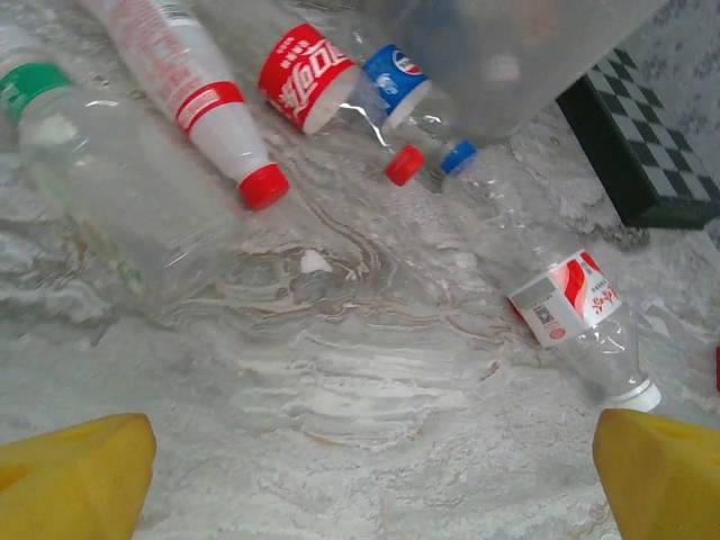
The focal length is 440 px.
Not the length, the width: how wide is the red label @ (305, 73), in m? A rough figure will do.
Roughly 0.06 m
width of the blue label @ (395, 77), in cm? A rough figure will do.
Roughly 4 cm
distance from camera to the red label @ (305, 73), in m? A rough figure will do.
Roughly 0.30 m
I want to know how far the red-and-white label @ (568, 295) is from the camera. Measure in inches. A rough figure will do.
Roughly 12 in
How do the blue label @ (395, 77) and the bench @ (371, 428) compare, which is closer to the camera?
The bench
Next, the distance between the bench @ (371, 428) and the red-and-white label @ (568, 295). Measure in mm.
Roughly 166 mm
